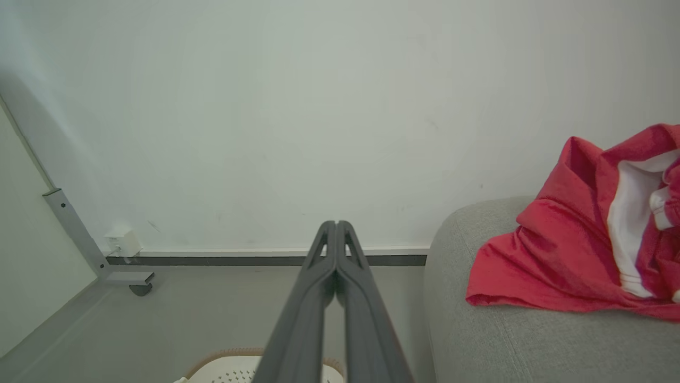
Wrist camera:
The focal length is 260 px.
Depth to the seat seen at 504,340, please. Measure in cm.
24.2 centimeters.
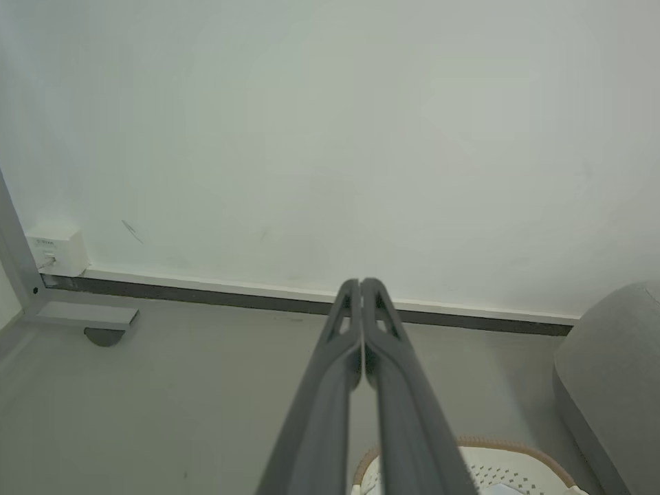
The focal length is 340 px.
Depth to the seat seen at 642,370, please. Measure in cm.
43.3 centimeters.
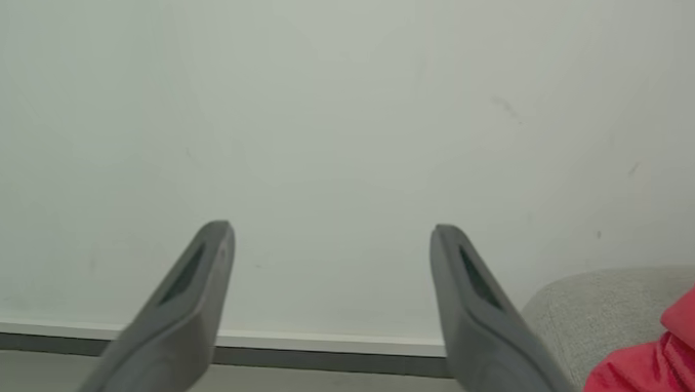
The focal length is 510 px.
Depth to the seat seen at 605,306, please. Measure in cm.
39.8 centimeters.
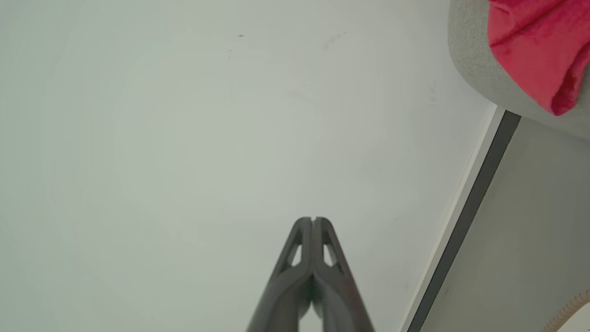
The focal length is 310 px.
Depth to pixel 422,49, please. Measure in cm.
58.6 centimeters.
